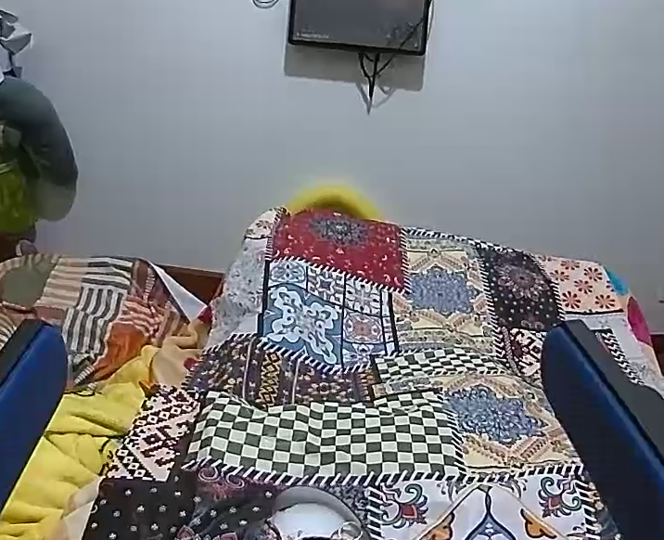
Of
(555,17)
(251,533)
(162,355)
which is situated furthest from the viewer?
(555,17)

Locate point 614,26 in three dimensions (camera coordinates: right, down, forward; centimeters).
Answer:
(90.0, -71.8, 150.6)

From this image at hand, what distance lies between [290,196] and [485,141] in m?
0.63

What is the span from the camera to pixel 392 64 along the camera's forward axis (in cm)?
159.1

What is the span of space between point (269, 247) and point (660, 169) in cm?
142.2

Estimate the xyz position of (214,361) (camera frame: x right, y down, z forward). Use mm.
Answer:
(-163, 132, 790)

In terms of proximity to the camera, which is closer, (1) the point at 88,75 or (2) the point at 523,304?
(2) the point at 523,304

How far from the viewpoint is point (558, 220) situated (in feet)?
5.74

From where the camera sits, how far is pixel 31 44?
158.1 cm

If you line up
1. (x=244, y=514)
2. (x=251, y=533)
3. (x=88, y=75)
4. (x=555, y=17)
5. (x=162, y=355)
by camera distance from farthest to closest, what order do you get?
(x=88, y=75) > (x=555, y=17) > (x=162, y=355) > (x=244, y=514) > (x=251, y=533)

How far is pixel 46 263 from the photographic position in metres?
1.20

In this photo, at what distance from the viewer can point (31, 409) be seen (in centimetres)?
9.7

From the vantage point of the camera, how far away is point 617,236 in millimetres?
1761

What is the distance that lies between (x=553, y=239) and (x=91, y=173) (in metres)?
1.54

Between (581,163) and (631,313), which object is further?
(581,163)

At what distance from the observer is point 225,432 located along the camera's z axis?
53.3cm

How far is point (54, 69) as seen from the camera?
5.312ft

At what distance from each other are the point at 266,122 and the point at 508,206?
0.80m

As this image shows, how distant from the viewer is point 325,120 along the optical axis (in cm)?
166.5

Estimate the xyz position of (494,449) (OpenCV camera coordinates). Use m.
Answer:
(0.164, 0.187, 0.545)

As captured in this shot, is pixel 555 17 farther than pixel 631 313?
Yes

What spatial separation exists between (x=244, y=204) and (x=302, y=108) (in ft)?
1.17

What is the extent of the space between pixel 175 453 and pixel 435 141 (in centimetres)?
136.4
